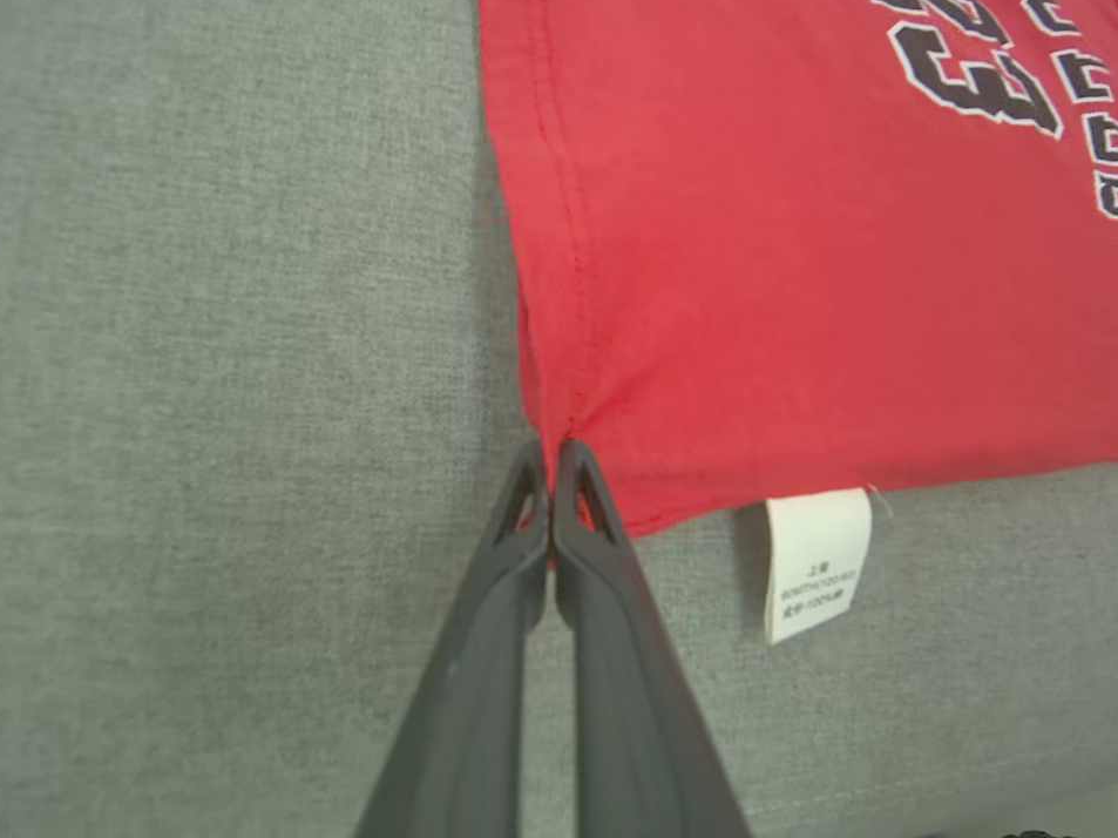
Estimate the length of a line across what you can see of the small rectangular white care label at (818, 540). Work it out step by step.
Real size: about 2.7 cm
Opposite edges: (817, 624), (819, 494)
Size in pixels = sqrt((819 - 817)^2 + (624 - 494)^2) = 130 px
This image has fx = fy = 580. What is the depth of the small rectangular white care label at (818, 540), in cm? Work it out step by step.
Distance from the camera = focal length * real size / size in pixels = 580 * 2.7 / 130 = 12.0 cm
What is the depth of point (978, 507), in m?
0.14
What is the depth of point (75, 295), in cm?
9.5
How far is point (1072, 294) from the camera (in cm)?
16.4
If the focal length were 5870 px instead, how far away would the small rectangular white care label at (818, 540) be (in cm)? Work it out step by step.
Distance from the camera = focal length * real size / size in pixels = 5870 * 2.7 / 130 = 121.9 cm
